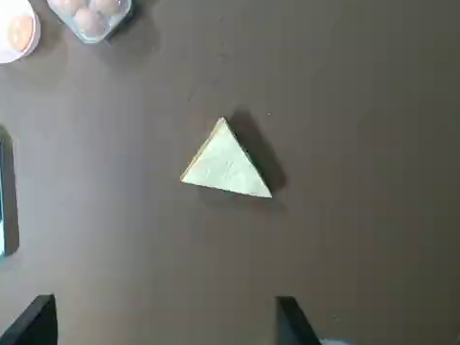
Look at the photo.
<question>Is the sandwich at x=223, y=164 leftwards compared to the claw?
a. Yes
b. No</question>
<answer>b</answer>
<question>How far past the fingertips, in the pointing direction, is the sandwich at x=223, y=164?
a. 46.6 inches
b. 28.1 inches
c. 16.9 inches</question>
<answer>c</answer>
